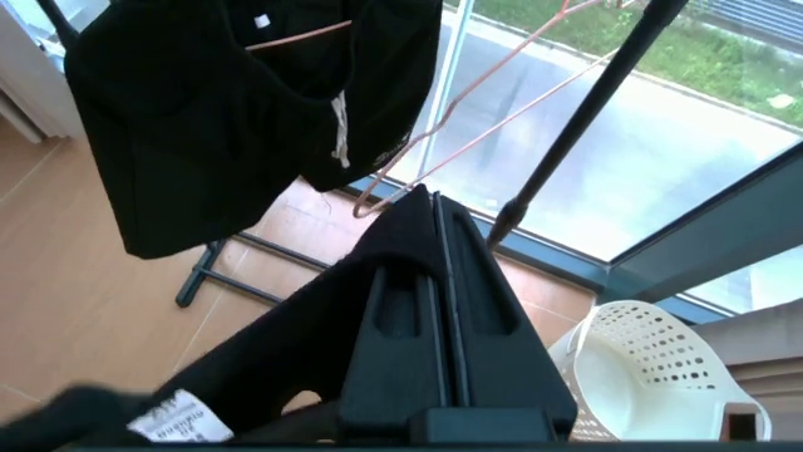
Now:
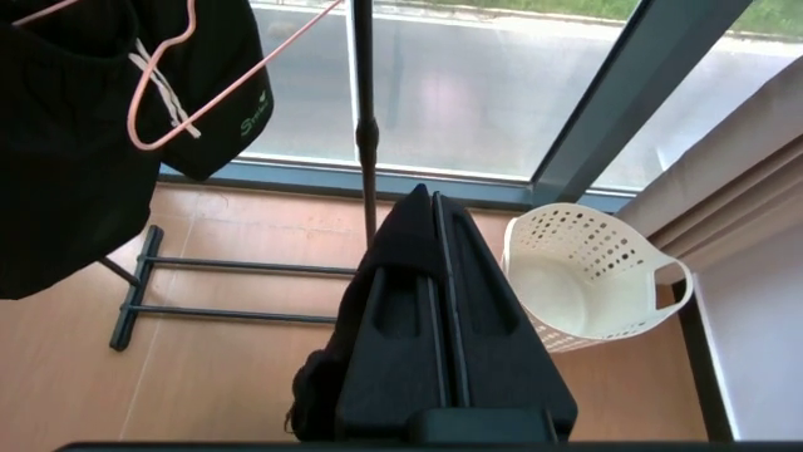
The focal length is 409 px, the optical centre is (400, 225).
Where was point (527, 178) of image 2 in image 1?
[607, 259]
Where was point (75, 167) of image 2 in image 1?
[241, 173]
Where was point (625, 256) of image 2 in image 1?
[695, 375]
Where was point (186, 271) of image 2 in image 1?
[257, 250]
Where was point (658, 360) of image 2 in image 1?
out of view
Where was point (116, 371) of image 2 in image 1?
[175, 324]
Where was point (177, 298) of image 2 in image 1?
[243, 273]
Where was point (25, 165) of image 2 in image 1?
[208, 166]
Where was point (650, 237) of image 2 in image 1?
[731, 367]
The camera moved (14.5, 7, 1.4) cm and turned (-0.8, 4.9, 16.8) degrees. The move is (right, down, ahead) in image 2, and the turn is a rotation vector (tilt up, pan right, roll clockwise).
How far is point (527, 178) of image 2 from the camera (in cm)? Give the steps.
Match in image 1: (607, 259)
Lens distortion: small
Without the rotation = (607, 259) rotated by (0.8, -4.9, -16.8) degrees = (565, 198)
Disparity in x = 565 - 527 = 38 px
Pixels from centre = 565 - 400 = 165 px
Depth = (focal length * move right - pixels from centre * move ahead) / disparity = (409 * 14.5 - 165 * 1.4) / 38 = (5930.5 - 231) / 38 = 5699.5 / 38 = 150.0 cm
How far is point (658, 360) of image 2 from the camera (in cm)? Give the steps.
Match in image 1: out of view, so can't triangulate
Estimated depth: about 124.4 cm
